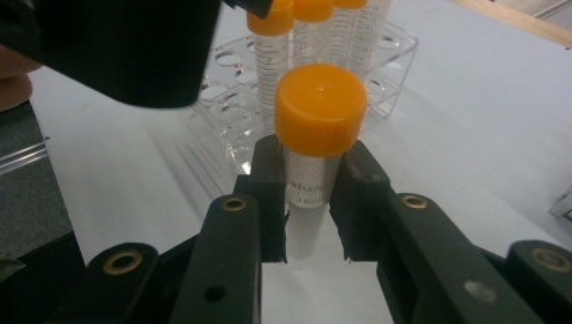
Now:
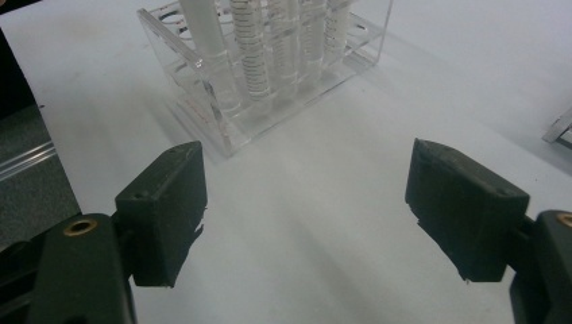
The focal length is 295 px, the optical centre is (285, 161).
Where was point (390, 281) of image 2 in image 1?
out of view
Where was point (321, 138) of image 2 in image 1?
hidden
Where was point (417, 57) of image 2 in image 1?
[427, 113]
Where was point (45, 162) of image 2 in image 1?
[33, 164]
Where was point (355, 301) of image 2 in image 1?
out of view
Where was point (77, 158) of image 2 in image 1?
[82, 200]
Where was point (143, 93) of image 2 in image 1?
[153, 132]
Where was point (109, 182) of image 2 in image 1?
[115, 231]
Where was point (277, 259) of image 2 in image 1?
out of view
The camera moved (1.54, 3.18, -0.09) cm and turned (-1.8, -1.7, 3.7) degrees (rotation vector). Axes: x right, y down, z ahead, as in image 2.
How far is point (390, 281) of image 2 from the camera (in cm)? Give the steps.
In image 1: out of view, so can't triangulate
Depth by eye ≈ 14.8 cm
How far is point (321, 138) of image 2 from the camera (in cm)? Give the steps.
In image 1: hidden, so can't triangulate
Depth by eye ≈ 20.7 cm
